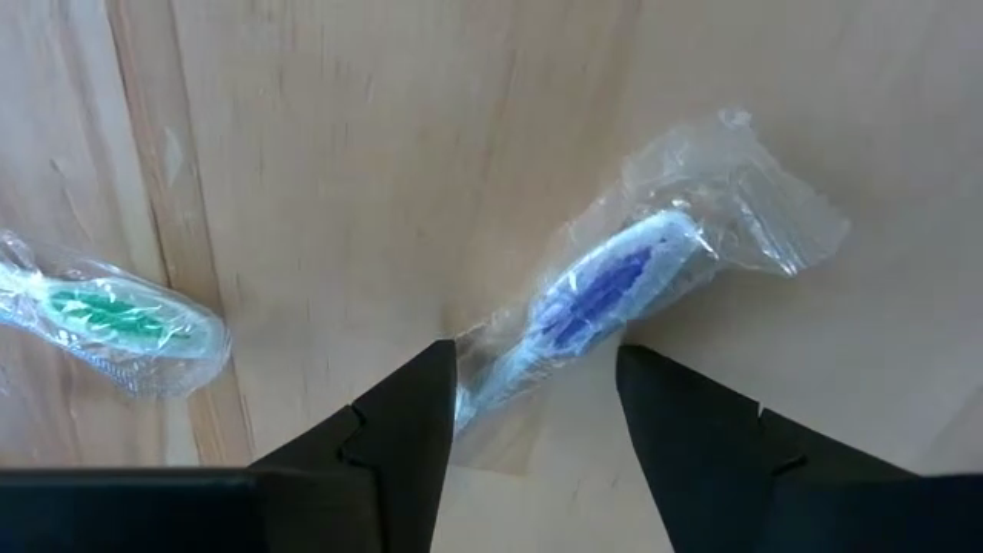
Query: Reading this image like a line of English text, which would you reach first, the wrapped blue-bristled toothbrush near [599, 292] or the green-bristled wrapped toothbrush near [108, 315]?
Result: the green-bristled wrapped toothbrush
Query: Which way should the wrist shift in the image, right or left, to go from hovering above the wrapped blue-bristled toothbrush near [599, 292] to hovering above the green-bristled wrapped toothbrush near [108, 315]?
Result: left
